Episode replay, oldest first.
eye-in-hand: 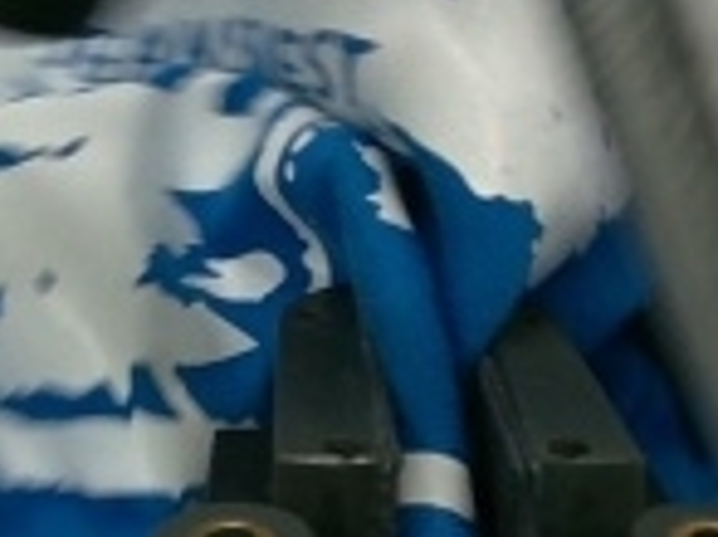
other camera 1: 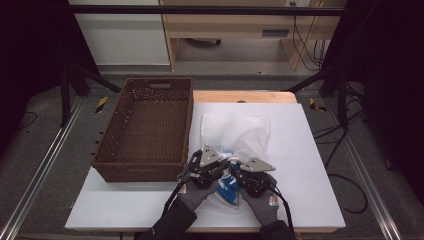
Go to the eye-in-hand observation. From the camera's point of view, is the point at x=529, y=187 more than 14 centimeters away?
Nope.
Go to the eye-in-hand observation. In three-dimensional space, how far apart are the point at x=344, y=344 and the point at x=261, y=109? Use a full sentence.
The point at x=344, y=344 and the point at x=261, y=109 sit about 2.8 centimeters from each other.
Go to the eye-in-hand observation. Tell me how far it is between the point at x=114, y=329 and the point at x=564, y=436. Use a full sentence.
The vector from the point at x=114, y=329 to the point at x=564, y=436 has a length of 4.5 centimeters.
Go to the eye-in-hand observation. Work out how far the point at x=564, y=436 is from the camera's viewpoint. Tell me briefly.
The camera depth at the point at x=564, y=436 is 7.6 centimeters.
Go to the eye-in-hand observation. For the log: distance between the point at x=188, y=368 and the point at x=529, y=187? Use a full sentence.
The Euclidean distance from the point at x=188, y=368 to the point at x=529, y=187 measures 3.5 centimeters.
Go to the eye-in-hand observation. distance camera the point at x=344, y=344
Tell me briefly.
The camera depth at the point at x=344, y=344 is 8.9 centimeters.
